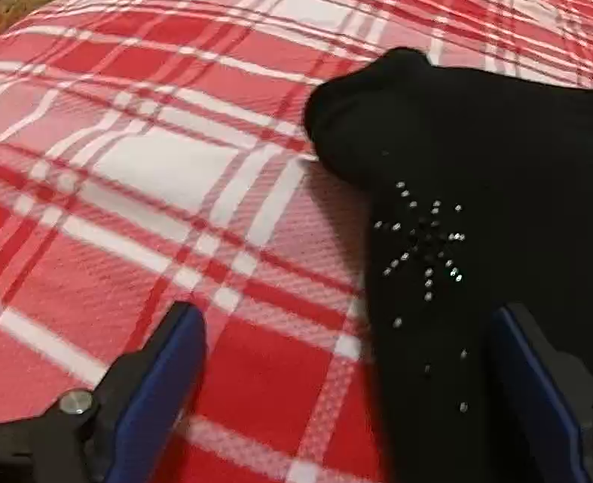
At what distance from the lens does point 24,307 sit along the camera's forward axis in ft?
0.422

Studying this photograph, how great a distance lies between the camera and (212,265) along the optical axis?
144 millimetres

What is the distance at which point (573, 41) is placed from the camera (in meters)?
0.296

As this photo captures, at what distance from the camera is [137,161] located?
0.162 metres

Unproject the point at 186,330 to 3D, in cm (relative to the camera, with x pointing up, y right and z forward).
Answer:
(-2.2, -2.7, 11.0)

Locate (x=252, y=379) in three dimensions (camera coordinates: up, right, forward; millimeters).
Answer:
(-39, -13, 126)

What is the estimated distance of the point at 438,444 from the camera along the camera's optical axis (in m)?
0.101

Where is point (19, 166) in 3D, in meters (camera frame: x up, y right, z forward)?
(0.026, -0.110, 0.157)

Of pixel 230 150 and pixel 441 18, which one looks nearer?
pixel 230 150

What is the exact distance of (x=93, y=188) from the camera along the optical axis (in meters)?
0.154

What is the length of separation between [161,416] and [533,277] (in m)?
0.106

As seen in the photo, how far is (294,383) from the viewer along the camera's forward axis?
0.126 metres

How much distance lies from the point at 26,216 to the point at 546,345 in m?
0.165

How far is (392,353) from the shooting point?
115mm

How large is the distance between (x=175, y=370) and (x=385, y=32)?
9.21 inches

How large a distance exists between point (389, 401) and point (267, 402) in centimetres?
3.4

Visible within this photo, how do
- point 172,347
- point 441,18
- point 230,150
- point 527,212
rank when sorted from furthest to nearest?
point 441,18
point 230,150
point 527,212
point 172,347

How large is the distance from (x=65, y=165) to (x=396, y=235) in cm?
12.2

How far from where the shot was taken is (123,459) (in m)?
0.070

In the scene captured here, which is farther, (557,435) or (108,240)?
(108,240)

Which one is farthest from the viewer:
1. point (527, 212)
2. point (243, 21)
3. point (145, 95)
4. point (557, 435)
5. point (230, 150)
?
point (243, 21)

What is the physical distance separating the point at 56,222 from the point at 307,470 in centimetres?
11.3

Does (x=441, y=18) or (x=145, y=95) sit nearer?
(x=145, y=95)
